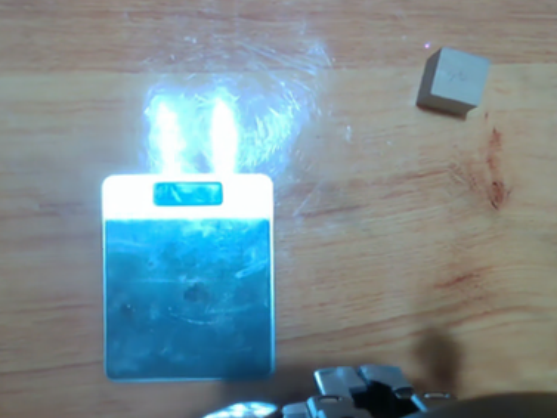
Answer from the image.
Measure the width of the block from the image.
3.5 centimeters.
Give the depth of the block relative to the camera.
39.8 centimeters.
